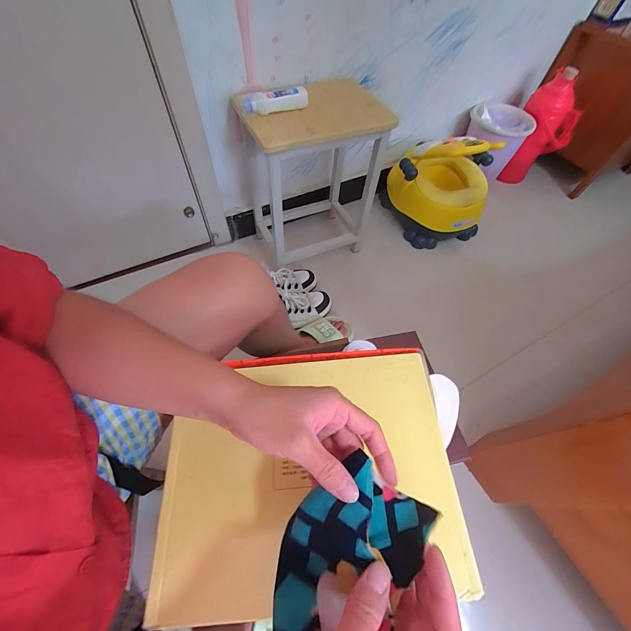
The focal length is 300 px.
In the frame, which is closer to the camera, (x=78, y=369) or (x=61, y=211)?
(x=78, y=369)

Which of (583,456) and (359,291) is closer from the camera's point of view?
(583,456)

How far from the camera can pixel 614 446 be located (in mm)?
392

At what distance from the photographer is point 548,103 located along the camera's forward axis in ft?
3.541

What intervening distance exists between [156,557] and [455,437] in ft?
1.217

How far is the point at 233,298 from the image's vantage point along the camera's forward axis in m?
0.371

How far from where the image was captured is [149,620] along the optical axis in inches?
9.79

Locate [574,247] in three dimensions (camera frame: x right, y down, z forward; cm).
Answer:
(102.1, -26.9, 117.1)

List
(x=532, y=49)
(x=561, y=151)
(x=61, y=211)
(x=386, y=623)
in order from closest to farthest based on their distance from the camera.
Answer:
(x=386, y=623), (x=61, y=211), (x=532, y=49), (x=561, y=151)

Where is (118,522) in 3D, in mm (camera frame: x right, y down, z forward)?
(-201, 211, 303)

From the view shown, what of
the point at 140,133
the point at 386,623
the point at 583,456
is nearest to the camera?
the point at 386,623

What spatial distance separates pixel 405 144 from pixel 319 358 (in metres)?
1.054

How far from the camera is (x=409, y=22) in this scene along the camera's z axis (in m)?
0.758

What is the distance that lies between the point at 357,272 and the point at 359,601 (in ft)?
3.456

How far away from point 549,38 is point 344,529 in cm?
165.1

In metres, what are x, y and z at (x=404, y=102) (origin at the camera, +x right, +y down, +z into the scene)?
(0.283, -0.678, 0.947)

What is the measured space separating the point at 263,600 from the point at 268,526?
5.1 cm

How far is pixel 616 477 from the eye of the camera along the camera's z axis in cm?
40.6

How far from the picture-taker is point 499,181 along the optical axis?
4.345 feet

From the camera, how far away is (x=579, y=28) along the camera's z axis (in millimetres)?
1101

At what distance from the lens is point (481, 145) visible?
2.855 ft

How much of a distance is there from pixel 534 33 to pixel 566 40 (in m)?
0.241
